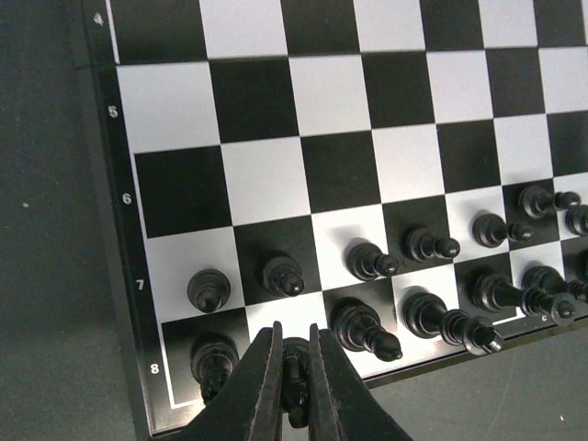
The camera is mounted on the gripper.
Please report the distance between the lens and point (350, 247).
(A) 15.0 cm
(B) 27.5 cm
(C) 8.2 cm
(A)
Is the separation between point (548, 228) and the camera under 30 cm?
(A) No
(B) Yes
(B)
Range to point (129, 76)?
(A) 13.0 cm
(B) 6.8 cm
(A)
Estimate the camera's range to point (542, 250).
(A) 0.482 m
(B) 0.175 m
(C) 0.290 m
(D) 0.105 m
(B)
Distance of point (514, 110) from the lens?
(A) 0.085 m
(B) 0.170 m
(B)
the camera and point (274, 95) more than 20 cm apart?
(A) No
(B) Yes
(A)
